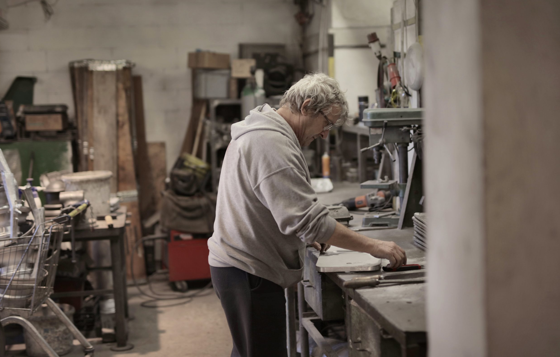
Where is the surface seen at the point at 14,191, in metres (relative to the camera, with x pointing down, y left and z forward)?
(0.07, 1.33, 2.61)

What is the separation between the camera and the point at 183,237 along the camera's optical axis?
4.57 m

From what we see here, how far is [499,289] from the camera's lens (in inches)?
40.0

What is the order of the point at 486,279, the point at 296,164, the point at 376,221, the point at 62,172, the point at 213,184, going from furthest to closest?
1. the point at 213,184
2. the point at 62,172
3. the point at 376,221
4. the point at 296,164
5. the point at 486,279

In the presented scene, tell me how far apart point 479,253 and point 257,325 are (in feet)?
3.12

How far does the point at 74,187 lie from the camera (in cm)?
340

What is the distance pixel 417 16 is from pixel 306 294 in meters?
1.58

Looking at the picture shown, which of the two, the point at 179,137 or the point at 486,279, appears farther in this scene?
the point at 179,137

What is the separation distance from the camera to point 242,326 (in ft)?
5.91

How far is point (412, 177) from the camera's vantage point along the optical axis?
7.87ft

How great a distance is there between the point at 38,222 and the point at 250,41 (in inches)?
132

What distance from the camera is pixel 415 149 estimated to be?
2.37 metres

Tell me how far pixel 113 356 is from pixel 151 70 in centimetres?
300

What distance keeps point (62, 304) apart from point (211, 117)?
215 cm

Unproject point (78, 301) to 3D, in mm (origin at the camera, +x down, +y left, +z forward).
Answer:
(855, 1398, 3617)

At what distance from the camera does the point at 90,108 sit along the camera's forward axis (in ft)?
15.7

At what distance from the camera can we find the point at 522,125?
1.02 meters

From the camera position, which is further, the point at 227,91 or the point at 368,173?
the point at 227,91

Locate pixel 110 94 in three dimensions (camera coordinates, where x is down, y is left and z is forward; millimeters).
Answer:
(-772, 1559, 4796)

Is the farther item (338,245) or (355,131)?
(355,131)

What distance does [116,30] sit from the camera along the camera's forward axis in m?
5.18

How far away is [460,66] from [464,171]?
21cm

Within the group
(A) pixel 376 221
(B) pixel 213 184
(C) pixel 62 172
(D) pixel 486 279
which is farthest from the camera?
(B) pixel 213 184
